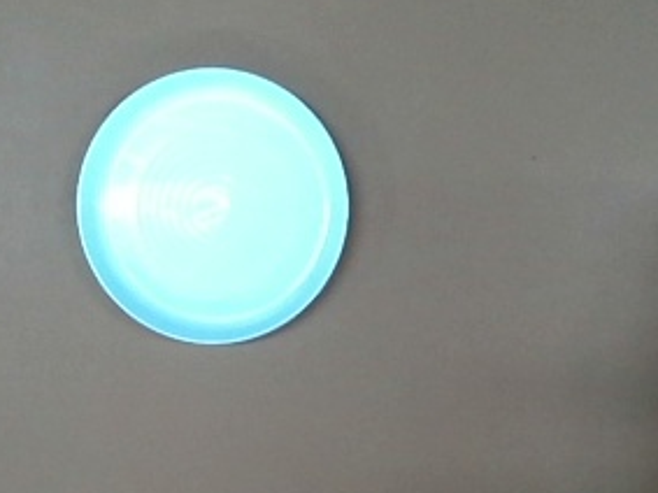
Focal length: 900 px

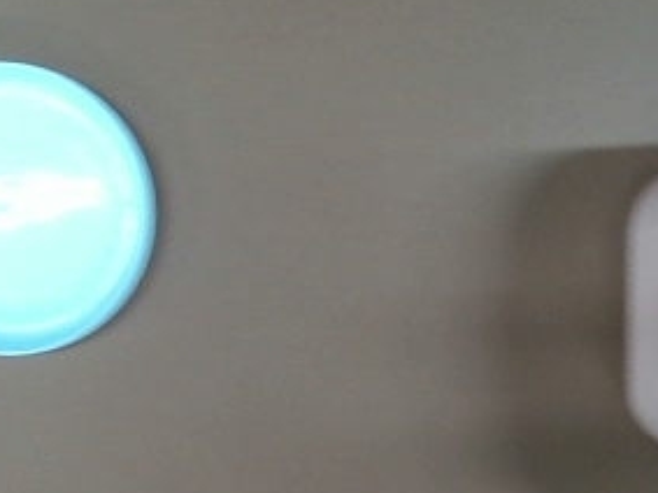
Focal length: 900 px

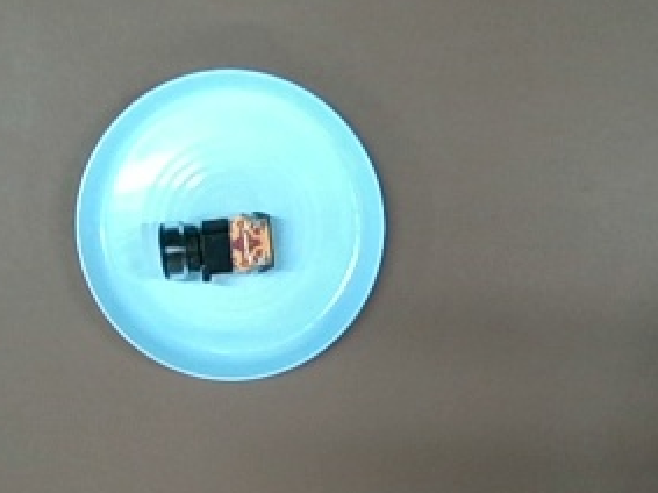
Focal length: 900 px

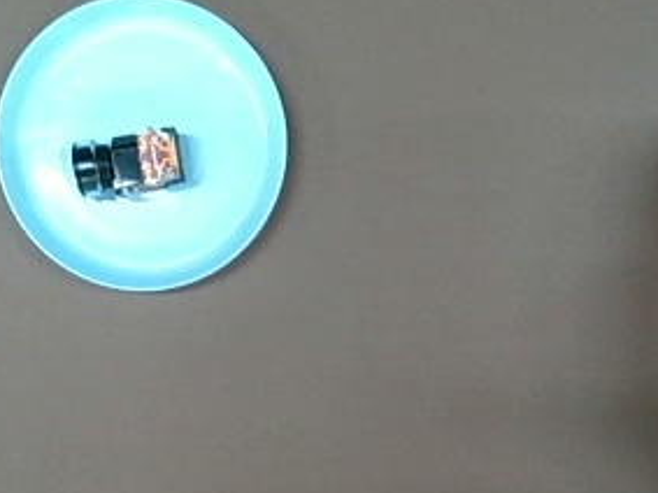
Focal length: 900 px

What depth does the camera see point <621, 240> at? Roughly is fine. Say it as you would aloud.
Six hundred nine millimetres.

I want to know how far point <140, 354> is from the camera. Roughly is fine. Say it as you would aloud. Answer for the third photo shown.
Five hundred sixty-six millimetres.

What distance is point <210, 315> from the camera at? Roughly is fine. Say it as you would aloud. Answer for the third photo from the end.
Six hundred ten millimetres.

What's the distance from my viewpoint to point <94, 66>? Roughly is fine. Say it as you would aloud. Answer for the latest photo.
Five hundred ninety-four millimetres.

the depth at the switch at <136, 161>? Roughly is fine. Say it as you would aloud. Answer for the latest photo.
Five hundred seventy-three millimetres.

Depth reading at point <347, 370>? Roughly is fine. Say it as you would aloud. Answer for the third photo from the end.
Six hundred twenty millimetres.

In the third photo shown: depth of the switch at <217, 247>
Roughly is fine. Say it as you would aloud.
Five hundred thirty-nine millimetres.

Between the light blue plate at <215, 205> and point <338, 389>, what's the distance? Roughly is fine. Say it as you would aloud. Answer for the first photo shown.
One hundred fifty-five millimetres.

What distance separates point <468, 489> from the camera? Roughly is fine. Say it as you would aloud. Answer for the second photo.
Six hundred twenty-eight millimetres.

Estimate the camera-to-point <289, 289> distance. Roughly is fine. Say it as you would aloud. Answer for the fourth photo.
Six hundred two millimetres.

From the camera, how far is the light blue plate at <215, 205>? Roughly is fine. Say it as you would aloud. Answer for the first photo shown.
Six hundred thirty-two millimetres.

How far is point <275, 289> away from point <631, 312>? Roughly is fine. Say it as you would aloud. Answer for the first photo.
Two hundred fifty millimetres.

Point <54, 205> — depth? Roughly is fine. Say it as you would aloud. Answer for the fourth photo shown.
Five hundred ninety-one millimetres.

